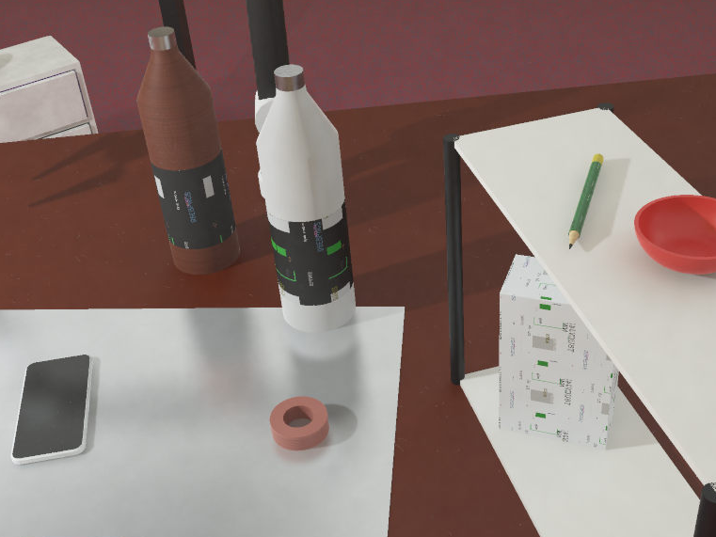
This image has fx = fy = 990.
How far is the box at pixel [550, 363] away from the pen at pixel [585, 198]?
About 8.0 inches
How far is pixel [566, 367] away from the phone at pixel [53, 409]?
About 21.7 inches
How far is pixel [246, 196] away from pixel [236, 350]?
About 13.4 inches
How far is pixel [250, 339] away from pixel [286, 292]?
About 2.9 inches
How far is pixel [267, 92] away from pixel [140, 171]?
About 11.7 inches
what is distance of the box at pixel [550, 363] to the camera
About 36.5 inches
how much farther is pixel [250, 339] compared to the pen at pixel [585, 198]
About 14.7 inches
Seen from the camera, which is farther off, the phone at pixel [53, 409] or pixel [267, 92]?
Pixel [267, 92]
